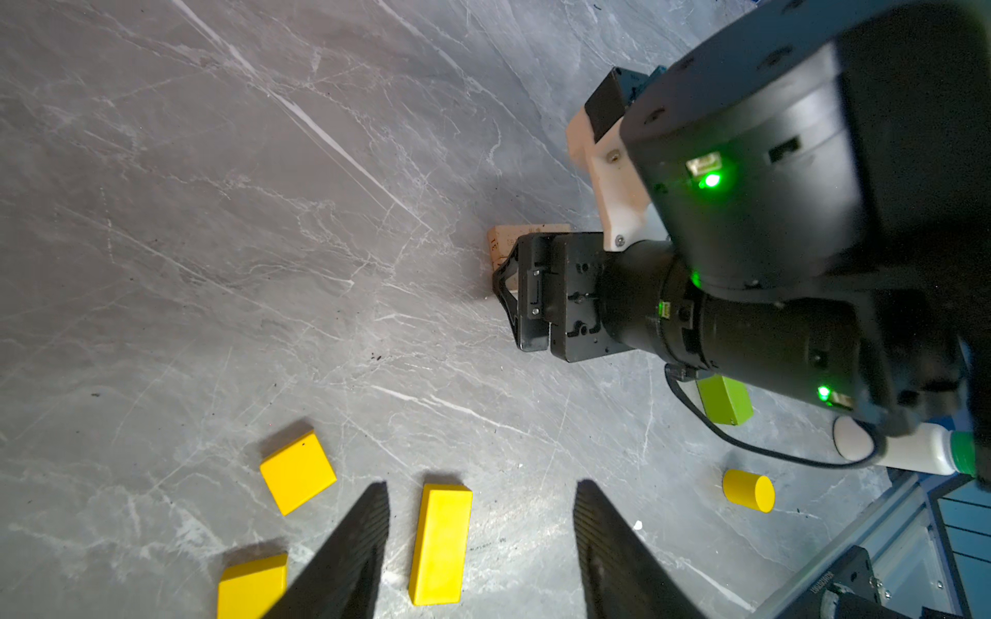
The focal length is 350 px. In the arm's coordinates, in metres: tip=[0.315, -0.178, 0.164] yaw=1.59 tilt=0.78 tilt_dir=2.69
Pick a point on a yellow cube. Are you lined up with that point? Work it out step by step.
Yellow cube: pixel (297, 471)
Where the gripper would land, going straight down: (386, 434)
Offset right in the picture ≈ -0.049 m
Offset up in the picture ≈ -0.015 m
Picture right, in the arm's axes = (cos(yaw), sin(yaw)) = (cos(1.59), sin(1.59)) = (-0.019, 1.000)
Picture up, in the arm's axes = (-sin(yaw), cos(yaw)) = (-1.000, -0.019)
Move = offset right × picture right + offset up × picture up = -0.049 × (-0.019, 1.000) + (-0.015) × (-1.000, -0.019) = (0.016, -0.049) m
Goal = tip + move = (0.315, -0.178) + (0.016, -0.049) = (0.331, -0.227) m
Distance to move = √(0.016² + (-0.049)²) = 0.052 m
Lined up (within 0.02 m)? 0.052 ≥ 0.02, so no
